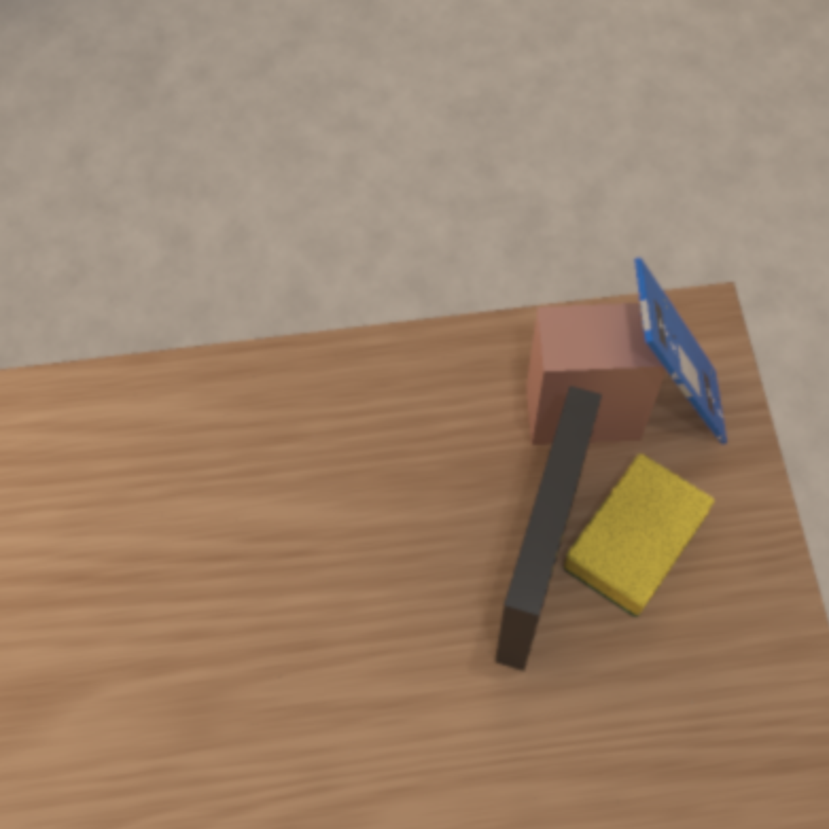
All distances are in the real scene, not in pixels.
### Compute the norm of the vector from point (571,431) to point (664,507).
5.4 in

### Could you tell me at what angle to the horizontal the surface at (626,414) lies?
90°

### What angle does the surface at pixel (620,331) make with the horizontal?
0°

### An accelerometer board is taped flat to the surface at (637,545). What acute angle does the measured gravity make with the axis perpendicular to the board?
0°

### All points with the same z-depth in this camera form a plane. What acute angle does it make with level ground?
26°

